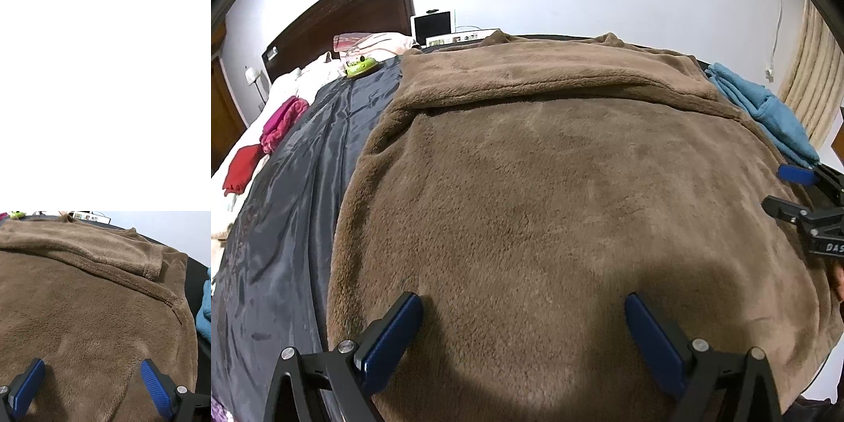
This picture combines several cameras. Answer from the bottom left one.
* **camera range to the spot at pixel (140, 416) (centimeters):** 9.7
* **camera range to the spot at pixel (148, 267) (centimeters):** 20.5
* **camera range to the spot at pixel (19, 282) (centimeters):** 16.6
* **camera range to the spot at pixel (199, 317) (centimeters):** 19.2
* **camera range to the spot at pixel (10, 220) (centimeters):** 27.9
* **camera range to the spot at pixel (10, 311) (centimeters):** 13.4
